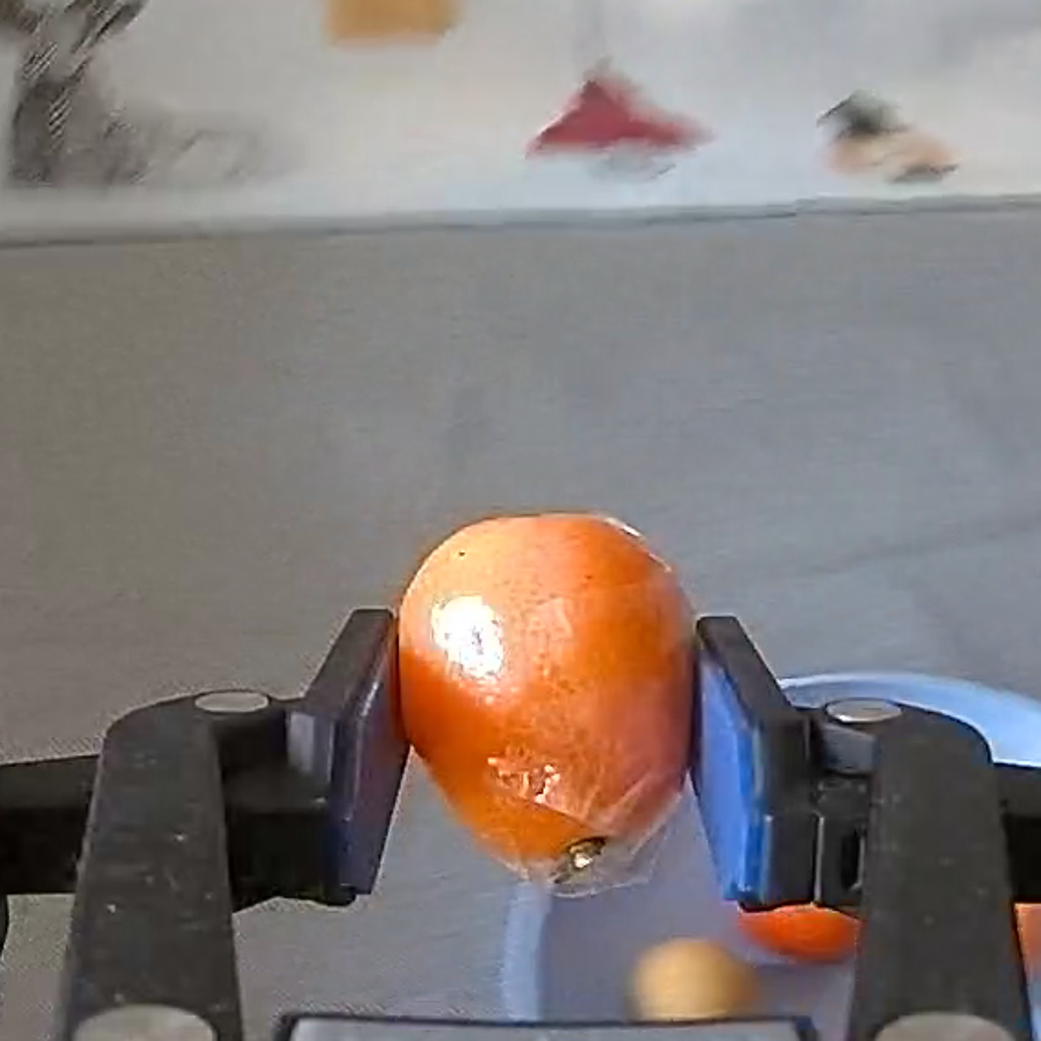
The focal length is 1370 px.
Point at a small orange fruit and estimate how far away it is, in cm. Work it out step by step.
Location: (546, 637)
Opposite edges: (543, 514), (549, 875)
Size in the image = sqrt((549 - 543)^2 + (875 - 514)^2) = 361 px
Actual size ≈ 3.7 cm
Distance = focal length * actual size / size in the image = 1370 * 3.7 / 361 = 14.0 cm
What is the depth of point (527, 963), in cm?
26.4
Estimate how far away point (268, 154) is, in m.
0.572
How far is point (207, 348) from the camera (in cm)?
46.7
